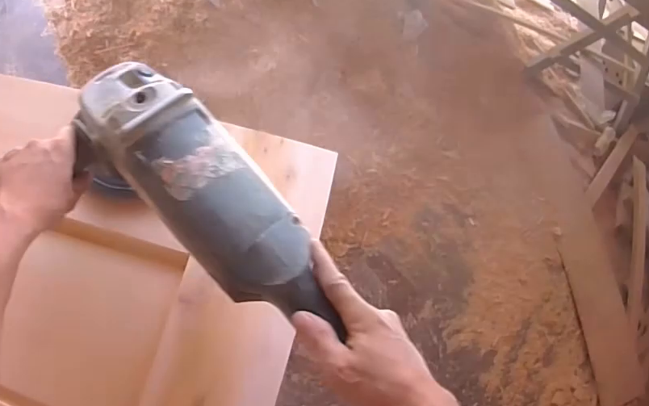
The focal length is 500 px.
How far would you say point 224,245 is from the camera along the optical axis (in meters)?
0.403

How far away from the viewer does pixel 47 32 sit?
170.5 centimetres

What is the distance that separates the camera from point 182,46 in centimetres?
147.5

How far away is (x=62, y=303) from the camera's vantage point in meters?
0.485

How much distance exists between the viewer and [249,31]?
1.496m

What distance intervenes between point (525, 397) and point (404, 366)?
55.84 inches

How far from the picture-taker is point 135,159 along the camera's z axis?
421mm

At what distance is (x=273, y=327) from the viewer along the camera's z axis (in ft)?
1.717

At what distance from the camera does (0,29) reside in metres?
1.664

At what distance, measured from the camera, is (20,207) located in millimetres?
353

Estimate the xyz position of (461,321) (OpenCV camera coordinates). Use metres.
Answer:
(0.469, 0.377, 1.576)

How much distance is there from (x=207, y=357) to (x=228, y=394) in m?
0.047

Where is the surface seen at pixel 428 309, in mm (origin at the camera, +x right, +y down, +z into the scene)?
(347, 333, 1561)

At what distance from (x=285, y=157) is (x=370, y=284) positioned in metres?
1.045

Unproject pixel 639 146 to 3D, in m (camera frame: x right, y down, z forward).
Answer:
(1.601, -0.289, 2.096)

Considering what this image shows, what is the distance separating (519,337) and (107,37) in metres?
1.794
